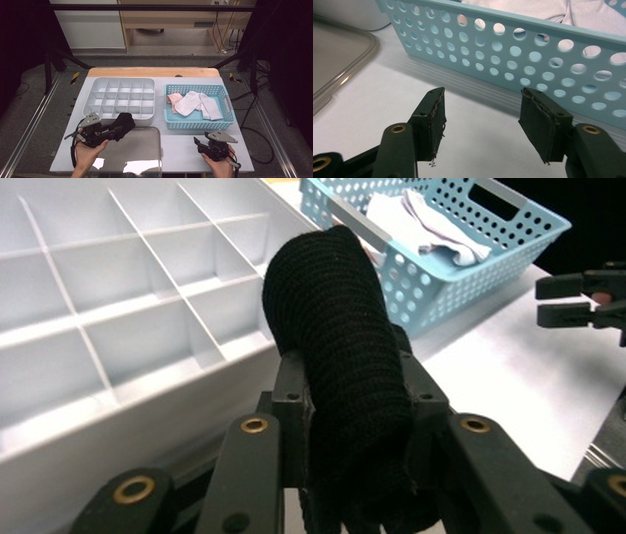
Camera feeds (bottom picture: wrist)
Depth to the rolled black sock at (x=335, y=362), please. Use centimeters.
8.3 centimeters.

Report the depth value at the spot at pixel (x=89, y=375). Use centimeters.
21.0 centimeters.

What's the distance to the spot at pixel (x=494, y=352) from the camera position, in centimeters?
33.9 centimeters.

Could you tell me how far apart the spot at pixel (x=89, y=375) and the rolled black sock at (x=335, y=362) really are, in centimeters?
20.0 centimeters.

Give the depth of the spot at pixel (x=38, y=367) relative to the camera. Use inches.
7.2 inches.

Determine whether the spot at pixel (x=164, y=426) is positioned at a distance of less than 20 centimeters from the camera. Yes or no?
Yes.

